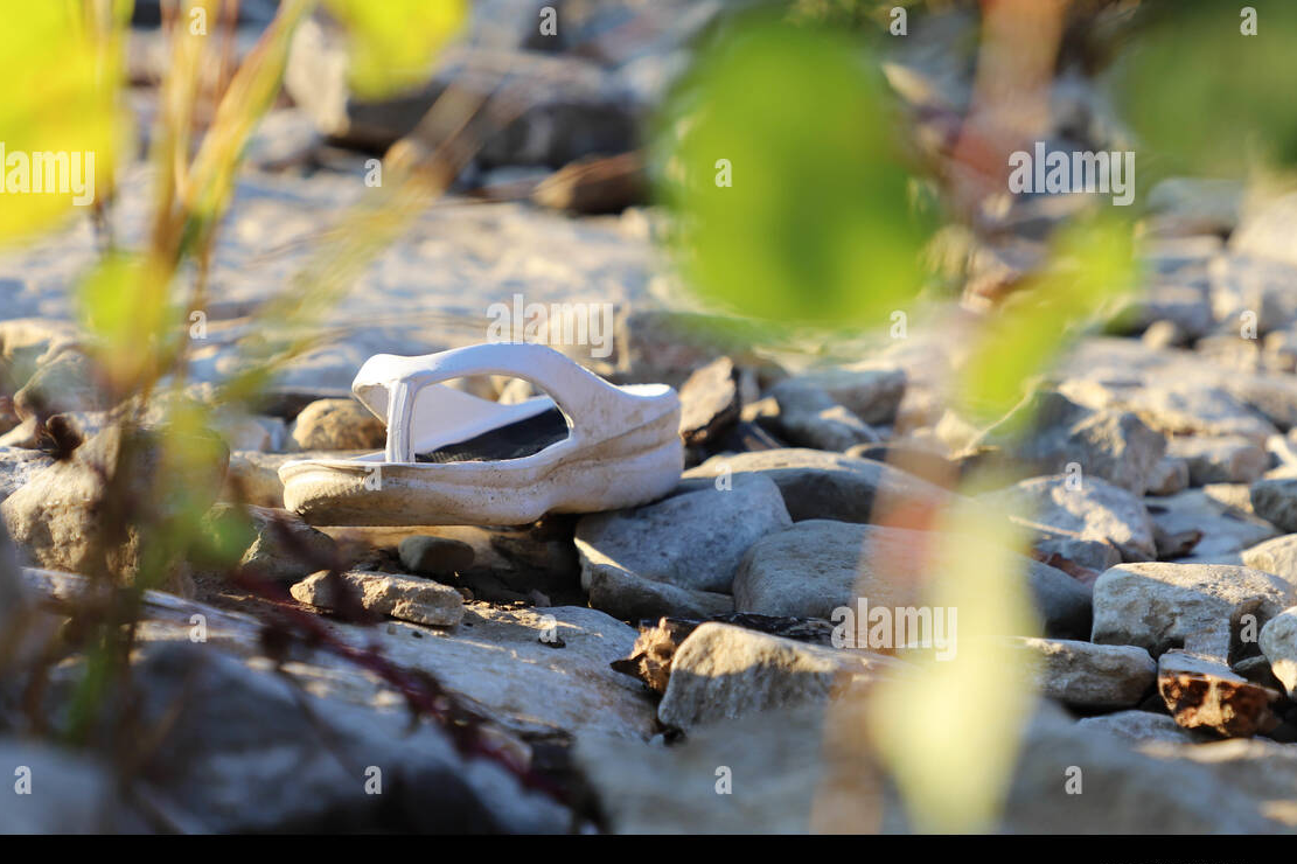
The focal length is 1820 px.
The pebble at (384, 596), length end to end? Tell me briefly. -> Roughly 3.4in.
